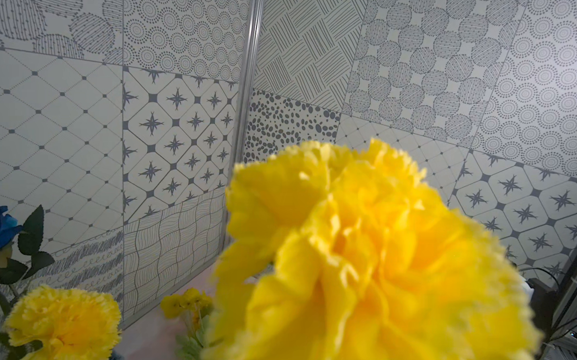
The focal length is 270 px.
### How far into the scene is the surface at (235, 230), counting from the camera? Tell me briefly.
The surface at (235, 230) lies at roughly 0.075 metres from the camera.

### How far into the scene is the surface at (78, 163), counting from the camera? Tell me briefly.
The surface at (78, 163) lies at roughly 0.553 metres from the camera.

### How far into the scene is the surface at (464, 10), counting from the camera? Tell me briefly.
The surface at (464, 10) lies at roughly 0.598 metres from the camera.

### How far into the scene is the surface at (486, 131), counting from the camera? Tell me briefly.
The surface at (486, 131) lies at roughly 0.630 metres from the camera.

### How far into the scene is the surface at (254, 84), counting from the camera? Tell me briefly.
The surface at (254, 84) lies at roughly 0.904 metres from the camera.

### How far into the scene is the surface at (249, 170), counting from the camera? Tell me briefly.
The surface at (249, 170) lies at roughly 0.080 metres from the camera.

